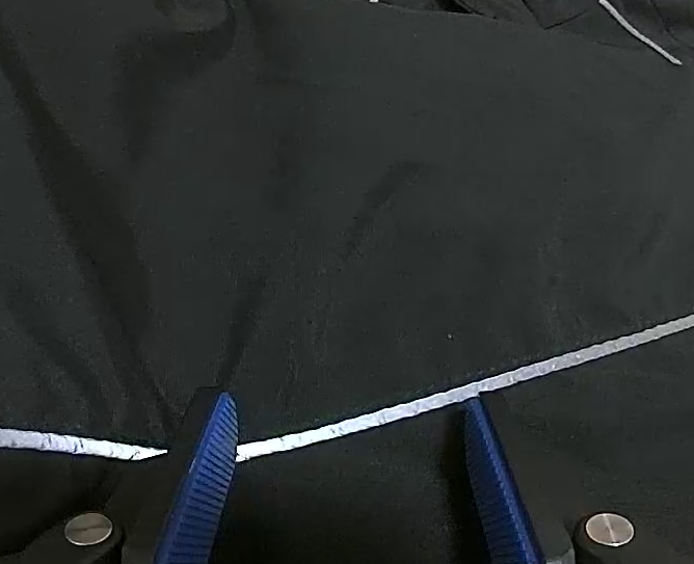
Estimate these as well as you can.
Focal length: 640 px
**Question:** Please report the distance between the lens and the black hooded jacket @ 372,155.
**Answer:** 6.1 inches

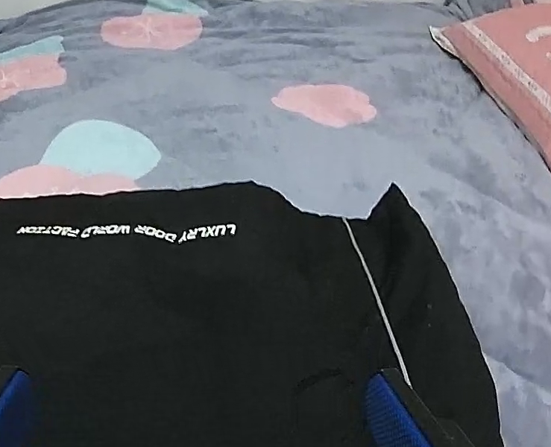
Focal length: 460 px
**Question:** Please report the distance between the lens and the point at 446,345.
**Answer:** 11.5 inches

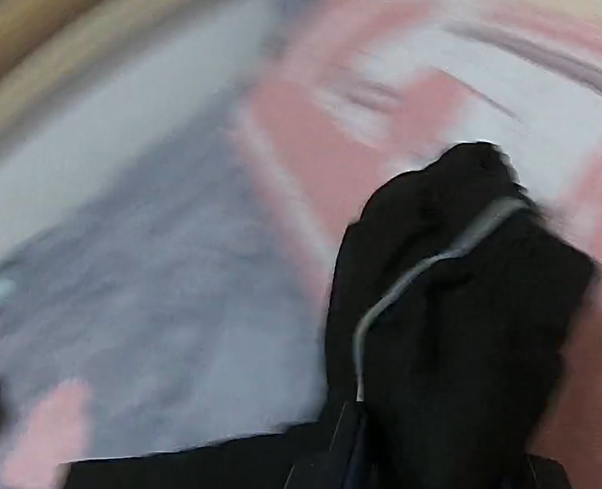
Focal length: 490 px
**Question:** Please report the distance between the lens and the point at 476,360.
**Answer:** 3.8 inches

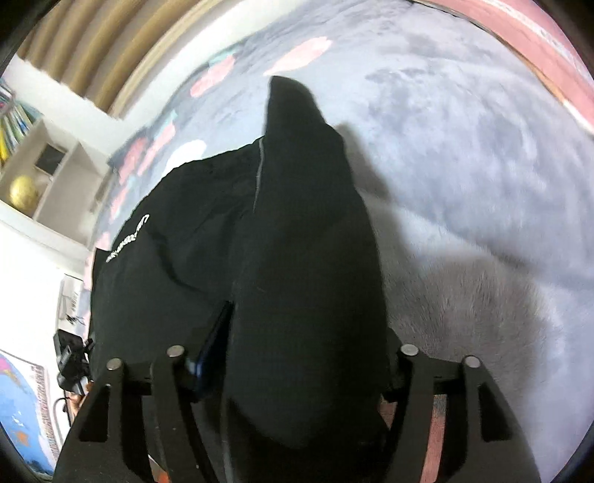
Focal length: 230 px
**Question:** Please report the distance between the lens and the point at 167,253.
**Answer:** 6.4 inches

